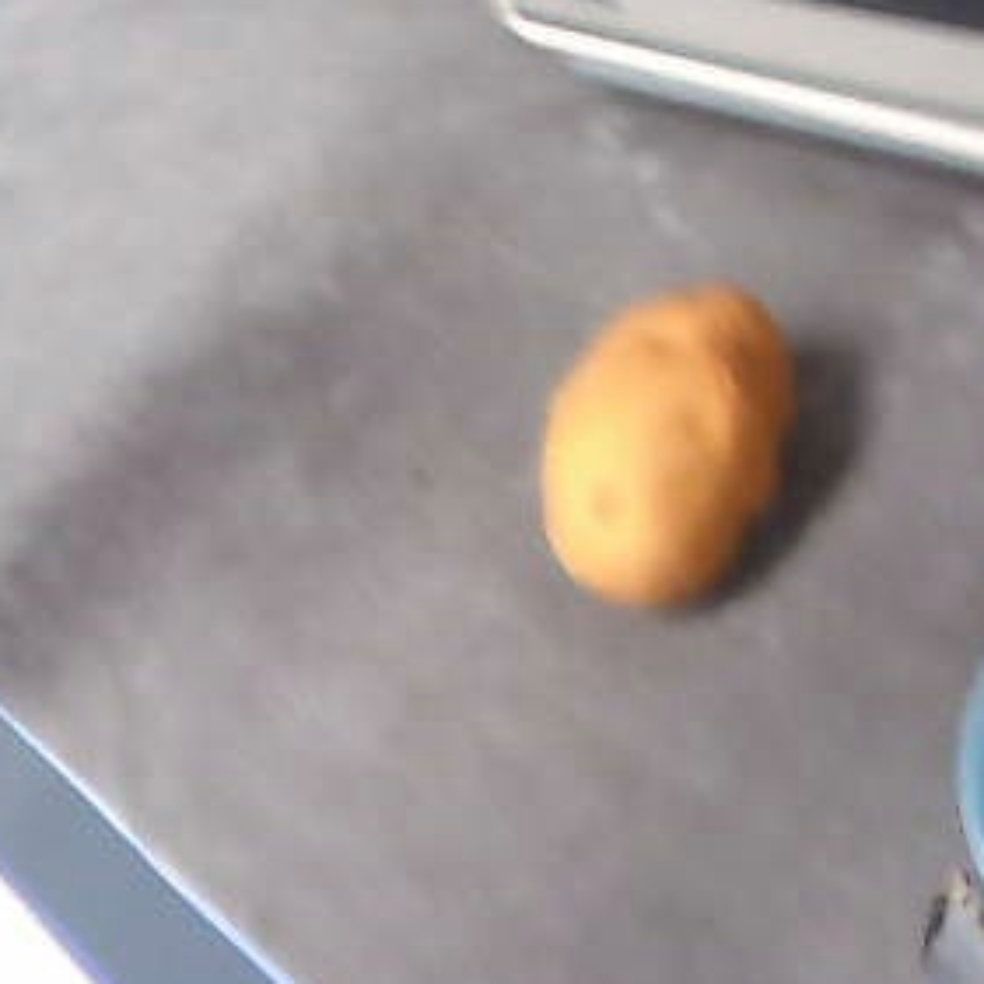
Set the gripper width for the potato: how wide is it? 6.8 centimeters wide.
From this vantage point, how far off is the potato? The depth is 42.5 centimeters.
